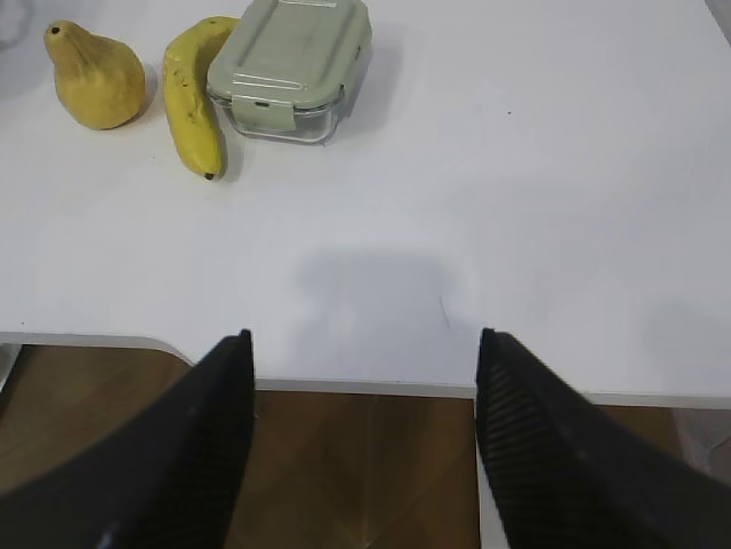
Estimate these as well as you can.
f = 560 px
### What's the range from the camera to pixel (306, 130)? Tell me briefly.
About 423 millimetres from the camera.

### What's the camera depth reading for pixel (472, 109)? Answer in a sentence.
That's 469 millimetres.

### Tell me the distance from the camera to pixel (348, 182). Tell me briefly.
Approximately 425 millimetres.

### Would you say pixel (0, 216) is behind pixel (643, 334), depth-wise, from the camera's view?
yes

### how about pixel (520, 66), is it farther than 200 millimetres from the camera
yes

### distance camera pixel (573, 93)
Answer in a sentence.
The camera is 478 millimetres from pixel (573, 93).

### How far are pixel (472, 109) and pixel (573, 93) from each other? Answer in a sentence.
It's about 89 millimetres.

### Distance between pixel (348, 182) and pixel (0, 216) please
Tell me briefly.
Around 255 millimetres.

